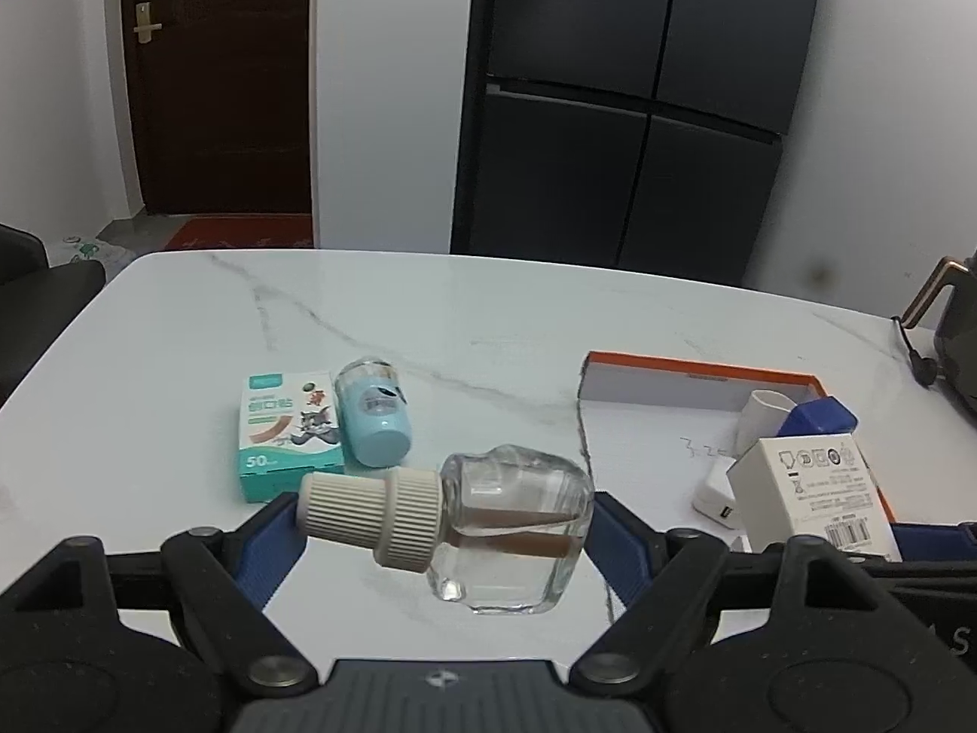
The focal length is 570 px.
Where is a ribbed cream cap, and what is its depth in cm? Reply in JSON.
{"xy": [374, 513], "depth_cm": 12.7}
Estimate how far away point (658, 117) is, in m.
1.196
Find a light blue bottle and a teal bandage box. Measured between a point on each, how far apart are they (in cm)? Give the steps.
Light blue bottle: at (374, 419), depth ≈ 37.0 cm
Teal bandage box: at (291, 438), depth ≈ 36.4 cm
Difference in the image plane ≈ 5.7 cm
Depth difference = 37.0 - 36.4 = 0.6 cm
Straight-line distance = √(difference in the image plane² + depth difference²) = √(5.7² + 0.6²) = 5.7 cm
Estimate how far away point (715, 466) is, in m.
0.375
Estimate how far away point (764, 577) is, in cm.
8.4
